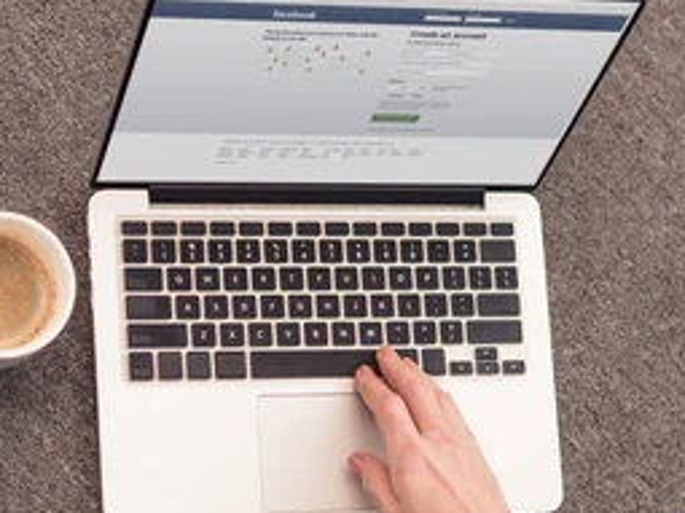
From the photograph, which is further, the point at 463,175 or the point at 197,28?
the point at 463,175

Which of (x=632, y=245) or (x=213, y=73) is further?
(x=632, y=245)

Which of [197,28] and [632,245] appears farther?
[632,245]

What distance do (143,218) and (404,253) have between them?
18 cm

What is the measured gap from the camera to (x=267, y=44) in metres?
0.95

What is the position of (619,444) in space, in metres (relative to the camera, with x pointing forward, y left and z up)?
(1.18, -0.20, -0.14)

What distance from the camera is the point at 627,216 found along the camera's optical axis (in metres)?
1.22

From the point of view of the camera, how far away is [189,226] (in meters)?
1.07

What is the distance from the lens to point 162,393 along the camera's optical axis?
1054 mm

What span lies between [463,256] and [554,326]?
0.11 metres

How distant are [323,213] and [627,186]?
26 centimetres

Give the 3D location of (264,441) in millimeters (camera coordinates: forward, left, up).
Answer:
(1065, 51, -121)

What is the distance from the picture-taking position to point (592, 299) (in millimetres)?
1199

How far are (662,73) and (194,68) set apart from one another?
0.45 m

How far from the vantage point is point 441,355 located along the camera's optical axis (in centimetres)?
111

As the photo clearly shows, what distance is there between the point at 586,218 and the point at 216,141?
32 cm

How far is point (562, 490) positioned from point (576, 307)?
0.45ft

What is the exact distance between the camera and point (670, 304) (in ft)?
3.98

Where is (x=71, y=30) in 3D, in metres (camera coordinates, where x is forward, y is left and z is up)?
(1.15, 0.19, 0.16)

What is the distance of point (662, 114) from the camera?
4.11 feet

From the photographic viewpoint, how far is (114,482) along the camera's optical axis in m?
1.05
